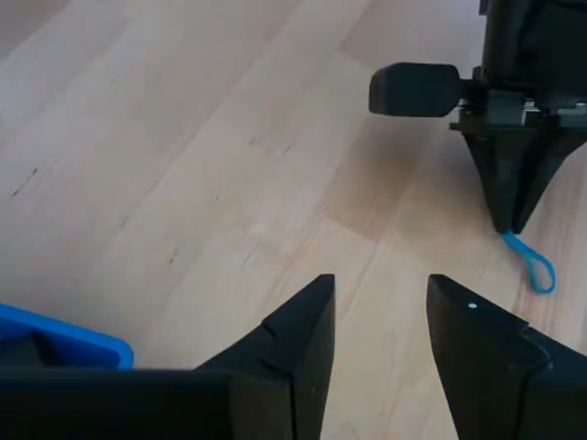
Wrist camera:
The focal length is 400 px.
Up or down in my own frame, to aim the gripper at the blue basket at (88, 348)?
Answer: down
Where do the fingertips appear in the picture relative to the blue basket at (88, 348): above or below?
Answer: above
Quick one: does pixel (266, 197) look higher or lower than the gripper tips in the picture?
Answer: higher
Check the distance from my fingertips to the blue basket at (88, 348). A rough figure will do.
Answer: 13 centimeters
